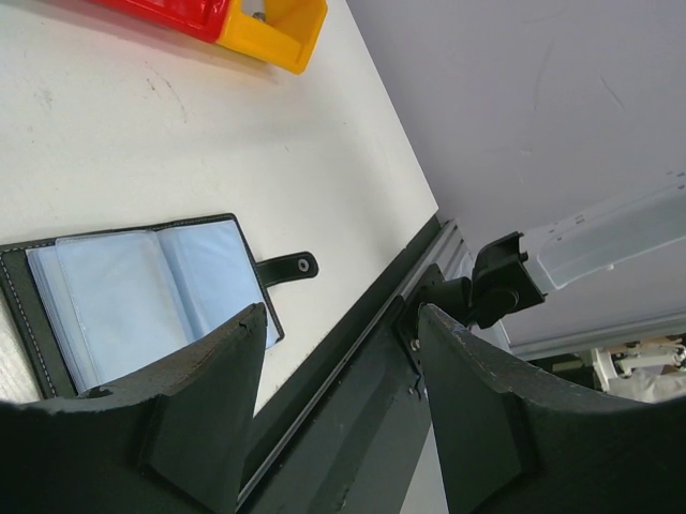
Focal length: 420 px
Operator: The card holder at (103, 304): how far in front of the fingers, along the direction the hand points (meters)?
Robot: 0.037 meters
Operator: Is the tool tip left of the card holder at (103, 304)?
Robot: nope
